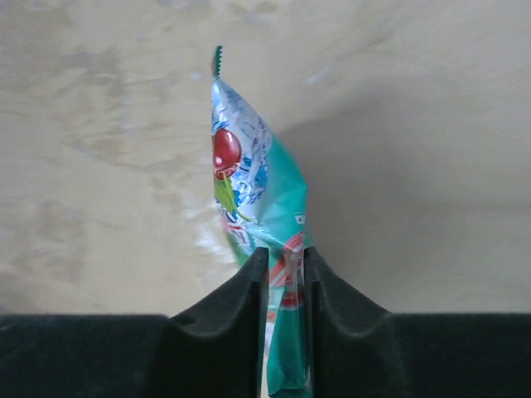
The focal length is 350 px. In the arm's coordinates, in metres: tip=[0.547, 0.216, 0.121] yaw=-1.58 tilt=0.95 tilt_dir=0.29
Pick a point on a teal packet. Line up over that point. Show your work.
Teal packet: pixel (260, 186)
Where the gripper would land: (341, 239)
Offset right in the picture ≈ -0.003 m
Offset up in the picture ≈ 0.028 m
Picture right, in the arm's axes = (cos(yaw), sin(yaw)) = (cos(-1.58), sin(-1.58)) = (-0.009, -1.000)
Picture up, in the arm's axes = (-sin(yaw), cos(yaw)) = (1.000, -0.009)
Move = offset right × picture right + offset up × picture up = -0.003 × (-0.009, -1.000) + 0.028 × (1.000, -0.009) = (0.028, 0.003) m
New position = tip + move = (0.547, 0.216) + (0.028, 0.003) = (0.575, 0.219) m
Length of the move = √(0.028² + 0.003²) = 0.028 m
Lined up before moving (within 0.02 m)? 0.028 ≥ 0.02, so no
